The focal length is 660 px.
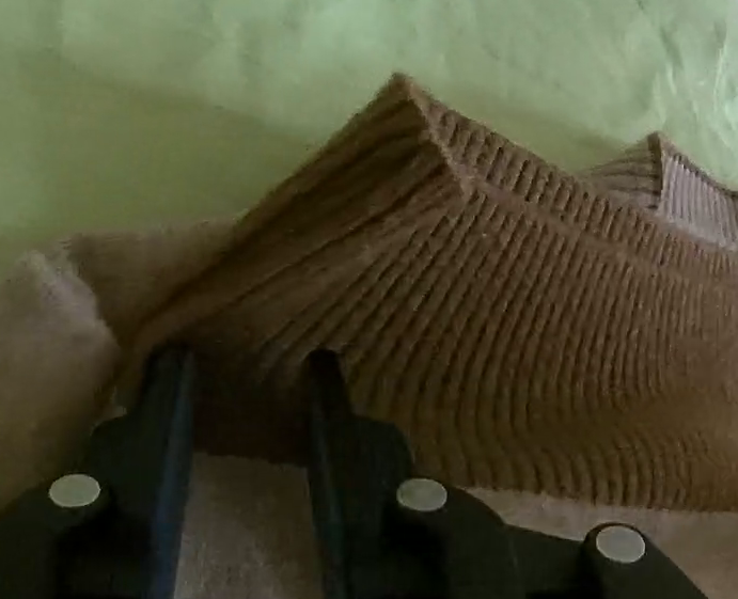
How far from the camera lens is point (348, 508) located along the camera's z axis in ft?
0.273

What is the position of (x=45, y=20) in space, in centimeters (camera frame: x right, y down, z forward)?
(-7.1, -6.2, 12.5)

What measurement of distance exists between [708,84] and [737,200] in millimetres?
52

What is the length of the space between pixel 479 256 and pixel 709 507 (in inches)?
4.10

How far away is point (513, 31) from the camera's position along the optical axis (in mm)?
191

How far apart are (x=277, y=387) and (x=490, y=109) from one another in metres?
0.106

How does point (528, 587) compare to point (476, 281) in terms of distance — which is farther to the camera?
point (476, 281)

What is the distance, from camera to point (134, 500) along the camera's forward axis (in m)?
0.078

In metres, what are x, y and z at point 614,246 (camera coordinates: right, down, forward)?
(0.063, -0.012, 0.162)

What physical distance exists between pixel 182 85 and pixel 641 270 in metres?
0.125

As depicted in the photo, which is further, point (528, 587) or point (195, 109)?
point (195, 109)

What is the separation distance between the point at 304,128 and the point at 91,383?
0.077 m

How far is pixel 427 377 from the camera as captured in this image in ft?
0.432

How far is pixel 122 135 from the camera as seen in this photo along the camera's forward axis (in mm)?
129

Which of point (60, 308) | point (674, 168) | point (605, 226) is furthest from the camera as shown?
point (674, 168)

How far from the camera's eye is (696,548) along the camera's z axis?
15.4cm

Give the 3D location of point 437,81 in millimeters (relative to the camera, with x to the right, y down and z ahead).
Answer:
(20, -58, 173)

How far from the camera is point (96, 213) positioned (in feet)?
0.403

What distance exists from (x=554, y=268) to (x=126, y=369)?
0.095 metres

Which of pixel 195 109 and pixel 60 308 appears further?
pixel 195 109

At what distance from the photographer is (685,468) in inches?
6.35

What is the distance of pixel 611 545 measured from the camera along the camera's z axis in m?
0.077

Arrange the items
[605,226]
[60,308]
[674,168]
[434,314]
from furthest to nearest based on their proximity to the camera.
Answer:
[674,168]
[605,226]
[434,314]
[60,308]
